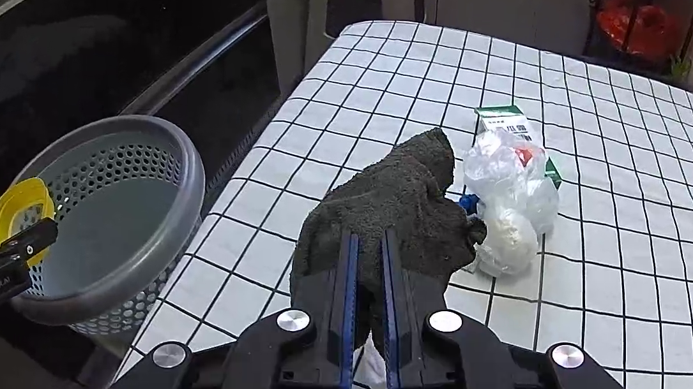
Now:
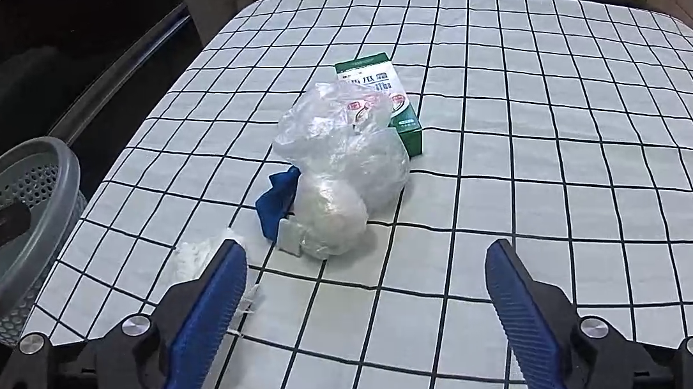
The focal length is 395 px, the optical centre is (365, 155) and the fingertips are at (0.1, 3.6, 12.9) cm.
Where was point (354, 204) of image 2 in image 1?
[533, 236]
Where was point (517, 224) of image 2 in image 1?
[623, 262]
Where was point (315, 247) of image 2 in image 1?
[497, 267]
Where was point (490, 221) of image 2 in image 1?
[607, 258]
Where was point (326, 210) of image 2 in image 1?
[515, 239]
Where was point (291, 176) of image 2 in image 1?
[467, 203]
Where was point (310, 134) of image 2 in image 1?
[497, 175]
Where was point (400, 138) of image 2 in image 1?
[554, 186]
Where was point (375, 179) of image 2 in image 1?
[543, 217]
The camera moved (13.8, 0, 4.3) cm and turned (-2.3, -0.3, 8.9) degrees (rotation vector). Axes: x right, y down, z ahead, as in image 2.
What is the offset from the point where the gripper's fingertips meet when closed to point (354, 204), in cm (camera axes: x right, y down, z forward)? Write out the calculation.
Match in image 1: (533, 236)
Lens distortion: too large to triangulate
Depth ~ 22.3 cm
Right of the camera = (x - centre x) * depth / focal length = (354 - 365) * 22.3 / 395 = -0.6 cm
Down from the camera = (y - centre y) * depth / focal length = (204 - 155) * 22.3 / 395 = 2.8 cm
From the fingertips = (right, down, depth) - fingertips = (-0.6, 2.8, 22.3) - (0.1, 3.6, 12.9) = (-0.7, -0.8, 9.4) cm
Between the fingers? no
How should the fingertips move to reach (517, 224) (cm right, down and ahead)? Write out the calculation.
Match in image 1: (623, 262)
Lens distortion: too large to triangulate
Depth ~ 23.8 cm
Right of the camera ~ 9.8 cm
Down from the camera ~ 4.5 cm
From the fingertips = (right, down, depth) - fingertips = (9.8, 4.5, 23.8) - (0.1, 3.6, 12.9) = (9.7, 0.9, 10.9) cm
Between the fingers? no
